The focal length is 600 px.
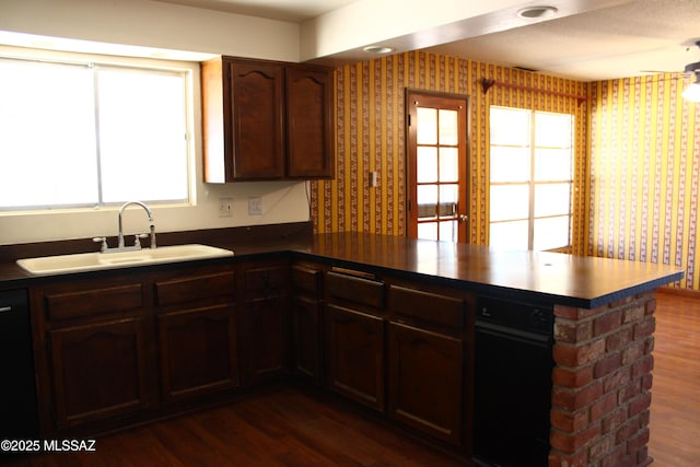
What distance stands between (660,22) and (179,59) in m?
3.22

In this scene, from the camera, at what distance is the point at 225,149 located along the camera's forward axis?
365cm

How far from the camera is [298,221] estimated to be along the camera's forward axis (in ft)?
14.1

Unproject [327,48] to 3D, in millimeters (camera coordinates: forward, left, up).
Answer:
(3781, 142, 1170)

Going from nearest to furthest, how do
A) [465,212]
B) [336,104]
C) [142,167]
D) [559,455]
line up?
[559,455]
[142,167]
[336,104]
[465,212]

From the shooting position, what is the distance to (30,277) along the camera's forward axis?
270cm

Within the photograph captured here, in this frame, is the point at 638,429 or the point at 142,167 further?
the point at 142,167

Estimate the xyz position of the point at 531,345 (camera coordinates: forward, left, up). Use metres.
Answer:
(2.27, -0.69, -0.42)

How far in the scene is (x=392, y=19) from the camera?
10.9ft

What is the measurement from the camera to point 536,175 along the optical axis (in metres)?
6.36

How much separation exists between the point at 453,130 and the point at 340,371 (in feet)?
9.36

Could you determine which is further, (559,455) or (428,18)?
(428,18)

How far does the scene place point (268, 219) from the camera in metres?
4.16

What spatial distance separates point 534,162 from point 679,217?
1629mm

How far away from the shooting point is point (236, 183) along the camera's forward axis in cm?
396

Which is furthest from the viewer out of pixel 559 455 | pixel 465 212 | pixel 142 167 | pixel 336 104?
pixel 465 212

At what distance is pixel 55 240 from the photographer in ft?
10.9

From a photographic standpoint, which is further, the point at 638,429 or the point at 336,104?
the point at 336,104

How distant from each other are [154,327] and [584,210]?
18.0 feet

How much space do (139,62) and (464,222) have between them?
3.12 m

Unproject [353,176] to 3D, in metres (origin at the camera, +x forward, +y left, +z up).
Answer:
(4.63, -0.03, 0.44)

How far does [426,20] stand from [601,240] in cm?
470

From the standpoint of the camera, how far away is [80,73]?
3455 millimetres
